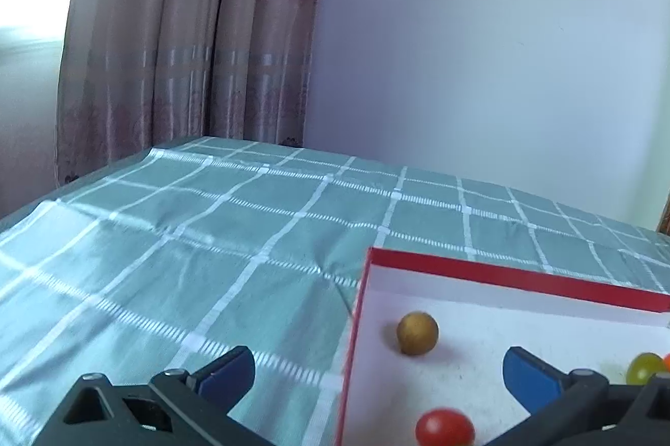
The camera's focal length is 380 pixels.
For a 10 millimetres opening, is the yellowish fruit at [417, 331] narrow enough? (Y/N)
N
Determine whether the green tomato at [645, 365] or the red-rimmed white tray is closer to the camera. Answer in a sentence.
Comparing how far the green tomato at [645, 365] and the red-rimmed white tray are from the camera, the nearer is the green tomato.
